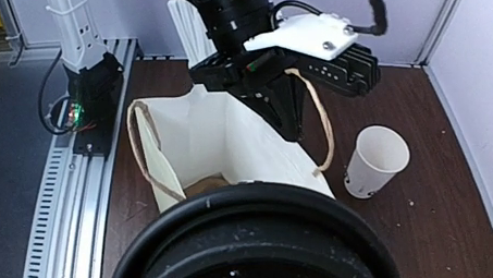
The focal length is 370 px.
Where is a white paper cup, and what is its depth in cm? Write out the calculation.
Pixel: (382, 153)
Edges: (346, 186), (398, 134)
Size in the image = √((398 − 346)² + (186 − 134)²) = 74 px
Actual size ≈ 12.2 cm
Depth = focal length × actual size / size in the image = 370 × 12.2 / 74 = 61.0 cm
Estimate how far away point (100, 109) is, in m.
0.651
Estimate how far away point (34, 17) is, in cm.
71.9
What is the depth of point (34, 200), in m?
0.549
